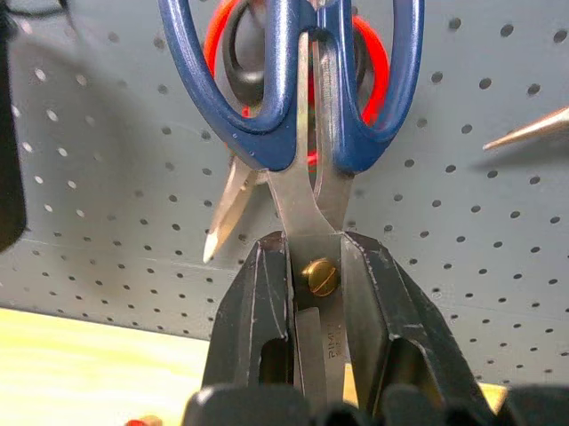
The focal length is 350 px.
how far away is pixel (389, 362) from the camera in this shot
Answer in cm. 6.6 cm.
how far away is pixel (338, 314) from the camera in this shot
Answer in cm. 10.2 cm.
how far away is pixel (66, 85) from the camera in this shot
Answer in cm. 20.3 cm.
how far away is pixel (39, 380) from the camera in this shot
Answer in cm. 28.5 cm.
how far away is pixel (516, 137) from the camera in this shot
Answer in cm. 17.4 cm.
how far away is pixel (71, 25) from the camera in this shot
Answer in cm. 18.4 cm.
